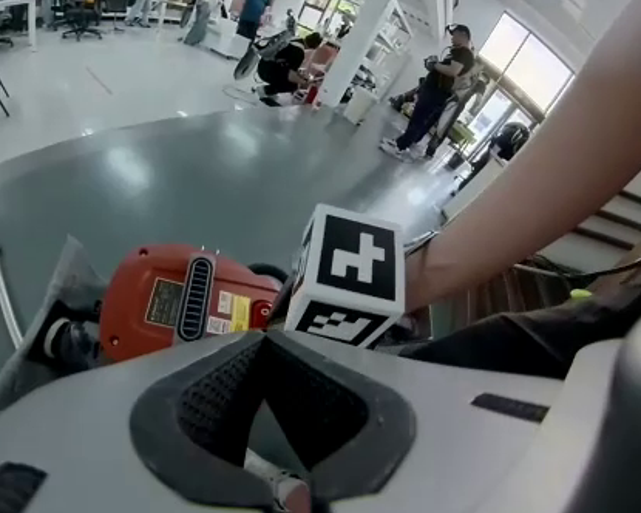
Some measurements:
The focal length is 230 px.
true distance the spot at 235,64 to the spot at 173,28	2.60 m.
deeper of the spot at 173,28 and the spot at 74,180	The spot at 173,28.
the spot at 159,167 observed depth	0.82 m.
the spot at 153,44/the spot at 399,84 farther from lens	The spot at 399,84.
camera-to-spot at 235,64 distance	3.02 m.
